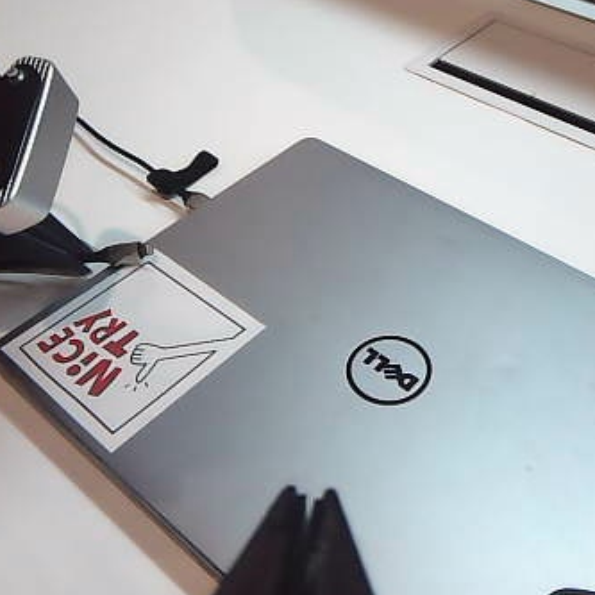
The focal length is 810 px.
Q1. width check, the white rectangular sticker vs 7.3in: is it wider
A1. no

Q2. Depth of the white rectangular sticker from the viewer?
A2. approx. 15.6in

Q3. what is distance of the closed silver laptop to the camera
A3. approx. 14.7in

